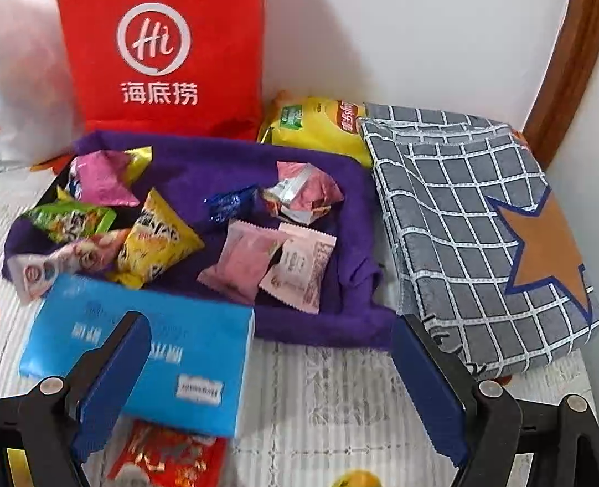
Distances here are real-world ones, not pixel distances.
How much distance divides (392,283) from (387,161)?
0.400ft

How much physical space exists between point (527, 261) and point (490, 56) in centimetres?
31.2

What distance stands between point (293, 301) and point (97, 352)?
20.6 cm

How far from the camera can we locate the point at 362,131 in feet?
1.206

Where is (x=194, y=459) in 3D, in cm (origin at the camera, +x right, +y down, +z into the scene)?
(-6.4, 14.0, 18.0)

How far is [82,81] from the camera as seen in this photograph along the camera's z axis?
0.307 metres

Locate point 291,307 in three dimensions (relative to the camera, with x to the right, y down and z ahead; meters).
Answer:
(-0.006, 0.053, 0.281)

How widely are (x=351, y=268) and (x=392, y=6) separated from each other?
1.146 feet

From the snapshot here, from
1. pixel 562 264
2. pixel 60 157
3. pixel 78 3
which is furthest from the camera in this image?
pixel 60 157

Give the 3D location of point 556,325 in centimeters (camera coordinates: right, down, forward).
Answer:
(26.5, 8.7, 27.0)

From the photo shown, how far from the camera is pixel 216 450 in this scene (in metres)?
0.196

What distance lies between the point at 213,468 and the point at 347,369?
0.419ft

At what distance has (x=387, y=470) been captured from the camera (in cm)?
20.7

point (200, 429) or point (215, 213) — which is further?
point (215, 213)

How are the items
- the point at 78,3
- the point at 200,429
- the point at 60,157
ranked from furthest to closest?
the point at 60,157 > the point at 78,3 > the point at 200,429

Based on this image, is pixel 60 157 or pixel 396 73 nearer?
pixel 60 157

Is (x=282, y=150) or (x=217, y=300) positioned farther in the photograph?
(x=282, y=150)

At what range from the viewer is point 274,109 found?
1.327ft

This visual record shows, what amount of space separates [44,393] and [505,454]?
0.105 m

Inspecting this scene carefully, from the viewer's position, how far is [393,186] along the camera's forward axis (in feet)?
1.031

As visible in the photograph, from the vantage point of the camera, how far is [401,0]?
13.80 inches

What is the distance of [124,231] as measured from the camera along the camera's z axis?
26.6cm

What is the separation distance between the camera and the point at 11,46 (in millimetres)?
237
